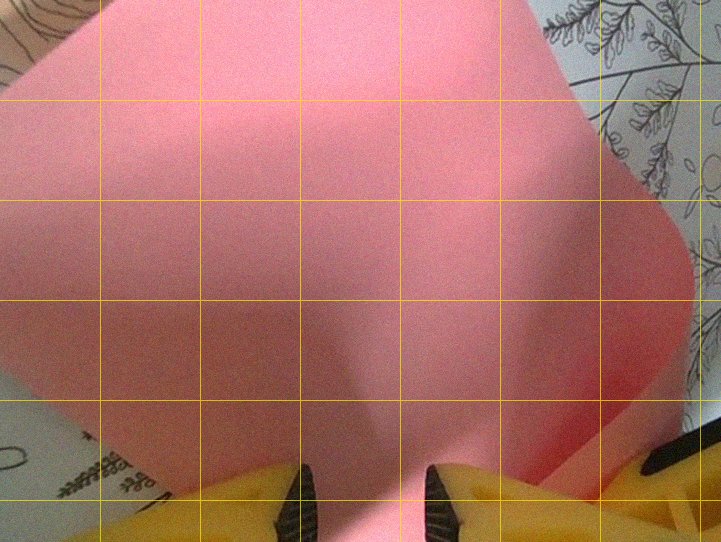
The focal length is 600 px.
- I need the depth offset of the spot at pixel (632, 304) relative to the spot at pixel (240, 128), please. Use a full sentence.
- The spot at pixel (632, 304) sits deeper in the scene than the spot at pixel (240, 128), by 48mm.
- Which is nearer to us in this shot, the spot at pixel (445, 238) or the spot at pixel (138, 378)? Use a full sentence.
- Weighing the spot at pixel (445, 238) against the spot at pixel (138, 378) for camera distance, the nearer is the spot at pixel (138, 378).
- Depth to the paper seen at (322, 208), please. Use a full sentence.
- The estimated depth of the paper seen at (322, 208) from the camera is 90mm.
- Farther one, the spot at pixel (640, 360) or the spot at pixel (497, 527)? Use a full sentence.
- Looking at the spot at pixel (640, 360) and the spot at pixel (497, 527), the one further back is the spot at pixel (640, 360).
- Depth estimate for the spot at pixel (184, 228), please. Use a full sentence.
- In camera coordinates, the spot at pixel (184, 228) has a depth of 80mm.
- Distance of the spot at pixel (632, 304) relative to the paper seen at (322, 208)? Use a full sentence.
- distance from the paper seen at (322, 208) to the spot at pixel (632, 304) is roughly 79mm
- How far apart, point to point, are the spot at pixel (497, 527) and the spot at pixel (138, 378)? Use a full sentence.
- The 3D distance between the spot at pixel (497, 527) and the spot at pixel (138, 378) comes to 49mm.
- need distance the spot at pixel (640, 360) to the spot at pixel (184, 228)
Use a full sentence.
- Between the spot at pixel (640, 360) and the spot at pixel (184, 228), the distance is 104mm.
